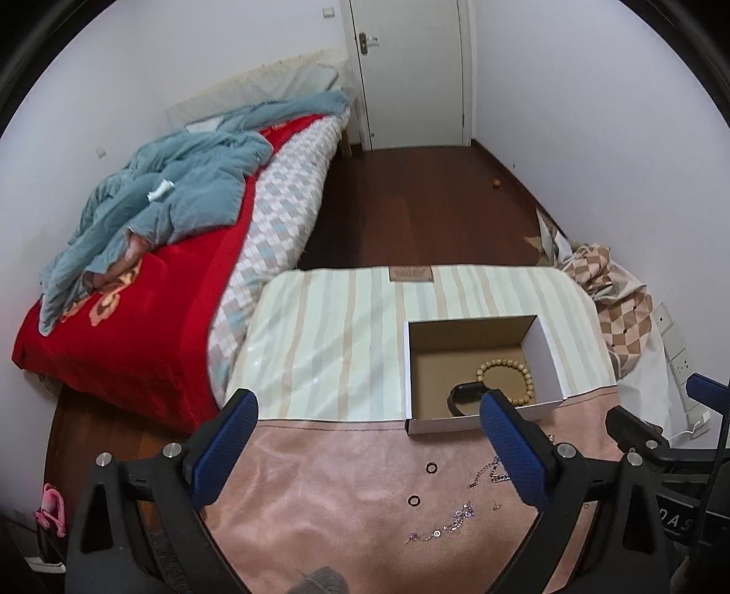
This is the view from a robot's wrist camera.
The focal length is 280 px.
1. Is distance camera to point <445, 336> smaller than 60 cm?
Yep.
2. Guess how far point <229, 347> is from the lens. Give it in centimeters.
About 40 cm.
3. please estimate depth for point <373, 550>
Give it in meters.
Somewhere near 0.22 m.
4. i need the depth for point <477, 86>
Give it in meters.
Somewhere near 1.53 m.
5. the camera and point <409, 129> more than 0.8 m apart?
Yep.
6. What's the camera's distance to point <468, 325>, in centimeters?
Somewhere near 33 cm.
